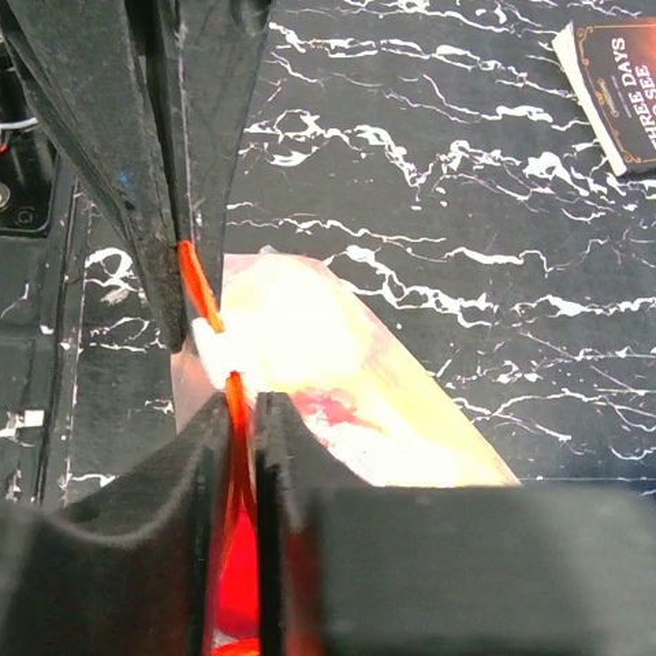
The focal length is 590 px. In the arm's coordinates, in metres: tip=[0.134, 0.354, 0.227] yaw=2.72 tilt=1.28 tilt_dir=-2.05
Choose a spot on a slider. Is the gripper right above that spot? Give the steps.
Slider: at (208, 342)
Going straight down, the gripper lands at: (184, 503)
Offset right in the image: about -0.012 m (measured parallel to the ground, though from here the point appears right of the landing spot)
Offset up in the image: about 0.007 m
Image right, in the arm's axes = (cos(yaw), sin(yaw)) = (cos(2.72), sin(2.72)) = (-0.912, 0.409)
Image up, in the arm's axes = (-sin(yaw), cos(yaw)) = (-0.409, -0.912)
Move = offset right * image right + offset up * image up = -0.012 * (-0.912, 0.409) + 0.007 * (-0.409, -0.912) = (0.008, -0.011) m
Target = tip + move = (0.134, 0.354) + (0.008, -0.011) = (0.142, 0.343) m
Distance to move = sqrt(0.008^2 + (-0.011)^2) = 0.014 m
Lined up (within 0.02 m)? 0.014 < 0.02, so yes
